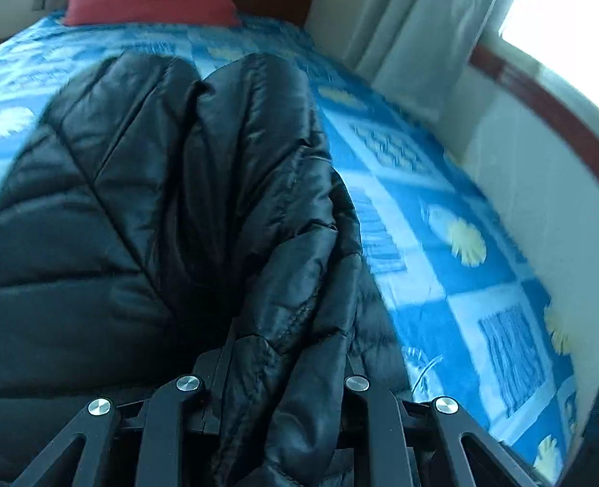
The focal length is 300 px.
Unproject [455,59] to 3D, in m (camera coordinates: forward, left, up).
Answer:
(0.546, -0.387, 0.445)

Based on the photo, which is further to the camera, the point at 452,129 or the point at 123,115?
the point at 452,129

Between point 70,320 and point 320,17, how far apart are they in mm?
1655

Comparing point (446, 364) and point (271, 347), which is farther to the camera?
point (446, 364)

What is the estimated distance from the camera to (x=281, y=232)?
0.364ft

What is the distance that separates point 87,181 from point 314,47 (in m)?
1.374

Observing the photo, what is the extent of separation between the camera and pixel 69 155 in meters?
0.140

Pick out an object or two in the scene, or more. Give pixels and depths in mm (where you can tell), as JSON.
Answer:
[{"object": "black jacket", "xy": [155, 201], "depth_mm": 147}, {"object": "red pillow", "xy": [150, 3]}]

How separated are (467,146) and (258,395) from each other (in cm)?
80.9

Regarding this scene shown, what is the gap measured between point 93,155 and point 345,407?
18.3 centimetres

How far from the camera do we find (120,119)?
0.148m

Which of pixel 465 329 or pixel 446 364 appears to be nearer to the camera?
pixel 446 364

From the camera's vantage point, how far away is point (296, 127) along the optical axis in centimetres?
12.9

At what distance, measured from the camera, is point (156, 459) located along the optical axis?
4.3 centimetres

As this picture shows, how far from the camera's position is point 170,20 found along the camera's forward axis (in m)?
0.844

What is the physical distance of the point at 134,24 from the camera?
75.8 centimetres

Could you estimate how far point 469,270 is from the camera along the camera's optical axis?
38.0cm

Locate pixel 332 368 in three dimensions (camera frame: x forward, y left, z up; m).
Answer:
(0.076, -0.010, -0.034)
